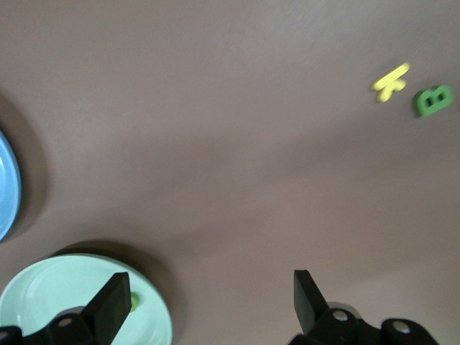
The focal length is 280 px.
If I flick the blue plate at pixel (x=10, y=177) sideways toward whichever left-or-right border of the image is closest, does it go right or left?
=> left
In which direction, right or left, would the blue plate at pixel (x=10, y=177) travel across the frame if it were taken away from the middle?
=> left
